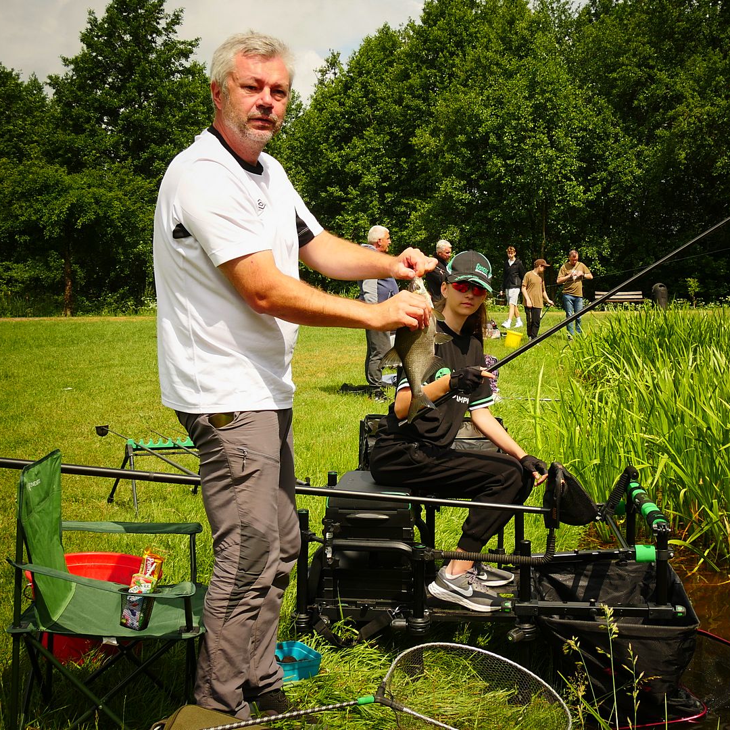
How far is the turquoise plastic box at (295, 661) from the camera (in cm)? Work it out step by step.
Edge pixels: (276, 658), (321, 658)
Physical span ~ 16.3 cm
Apparent span = 321 - 276 = 45 px
Focal length ~ 780 px
Distance = focal length * physical span / apparent span = 780 * 16.3 / 45 = 282.5 cm
